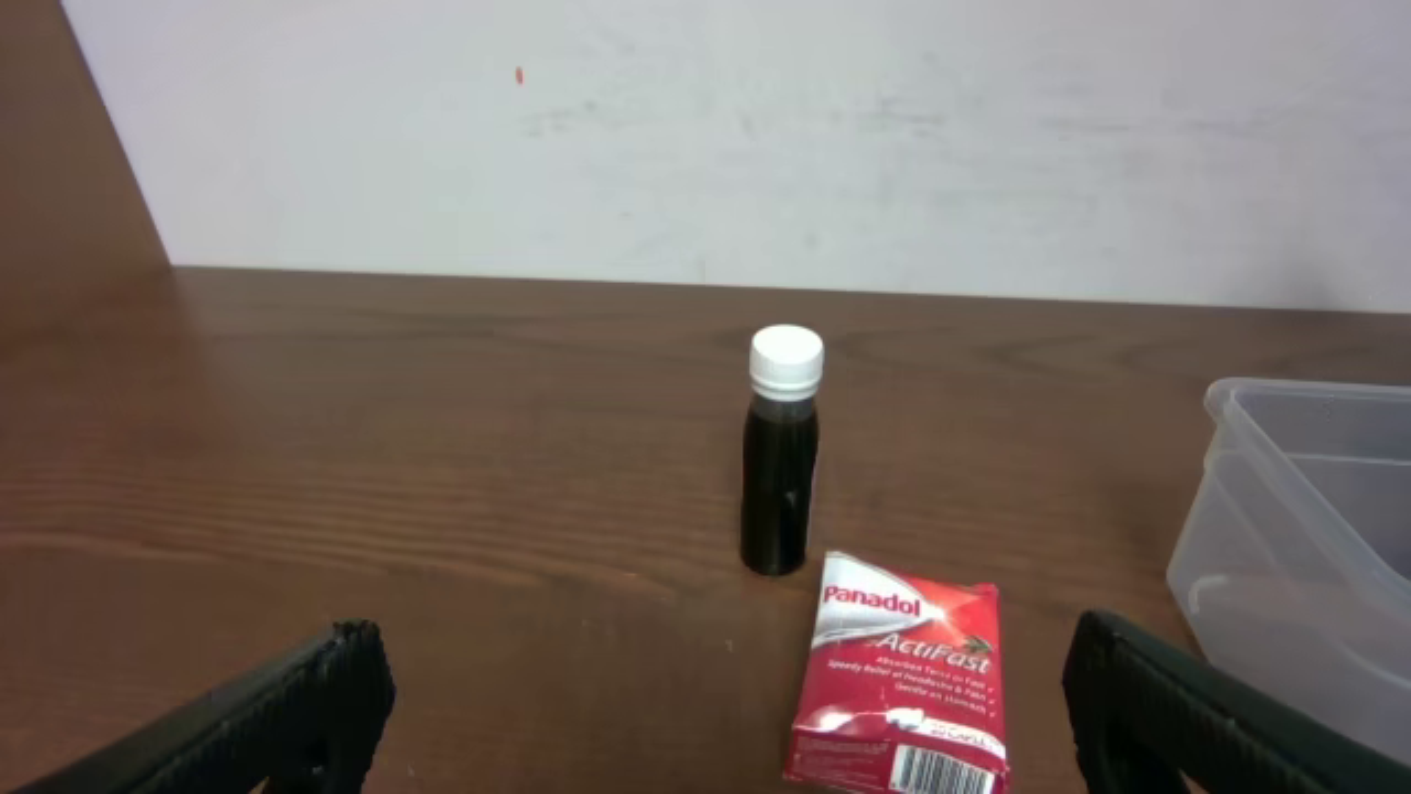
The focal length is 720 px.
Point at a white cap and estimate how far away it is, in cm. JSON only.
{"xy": [785, 349], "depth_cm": 28.7}
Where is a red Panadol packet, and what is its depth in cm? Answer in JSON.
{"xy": [898, 724], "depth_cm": 23.2}
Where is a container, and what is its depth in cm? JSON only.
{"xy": [1290, 563], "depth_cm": 24.1}
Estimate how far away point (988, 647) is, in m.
0.258
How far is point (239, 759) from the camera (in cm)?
6.7
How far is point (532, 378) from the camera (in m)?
0.488
